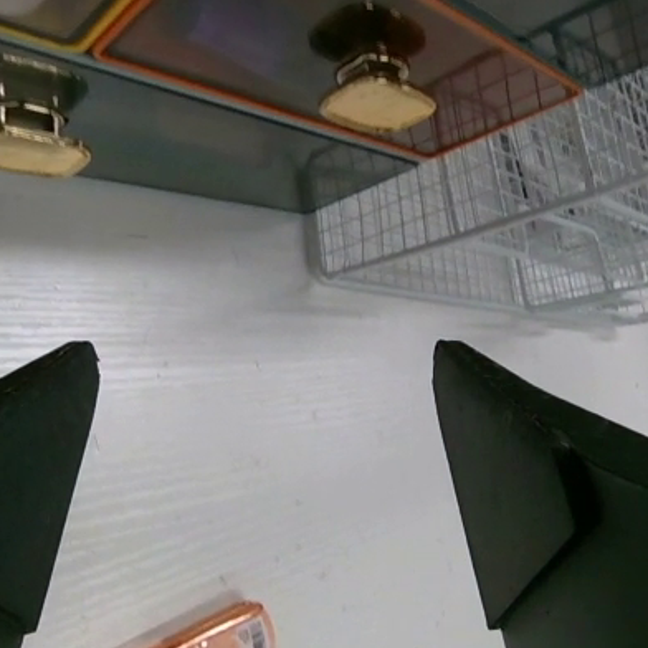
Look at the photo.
Question: Drawing a vertical line through the orange highlighter seen at (190, 647), how many of the drawer knobs seen at (376, 101) and the orange highlighter seen at (190, 647) lie strictly to its left in the picture: none or one? Return JSON.
Answer: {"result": "none"}

Question: Tapping the orange highlighter seen at (190, 647) on its left edge sends it which way, away from the centre or toward the centre of the image? Return JSON.
Answer: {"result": "toward the centre"}

